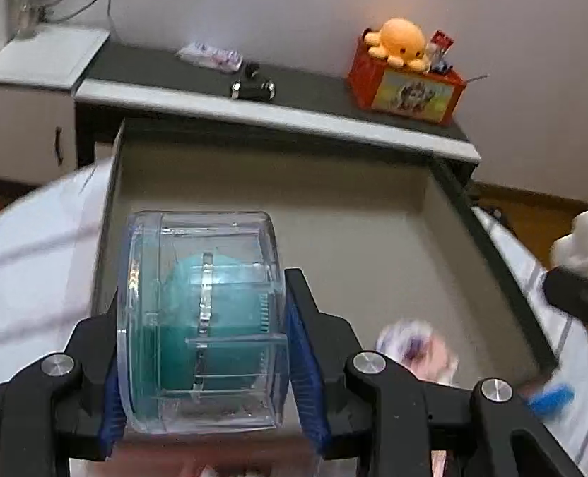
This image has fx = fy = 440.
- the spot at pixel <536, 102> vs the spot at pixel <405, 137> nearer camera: spot at pixel <405, 137>
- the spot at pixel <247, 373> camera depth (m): 0.10
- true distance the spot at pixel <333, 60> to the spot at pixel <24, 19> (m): 1.01
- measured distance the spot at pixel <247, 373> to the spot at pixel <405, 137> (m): 1.20
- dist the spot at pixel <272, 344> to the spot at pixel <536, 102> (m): 1.91
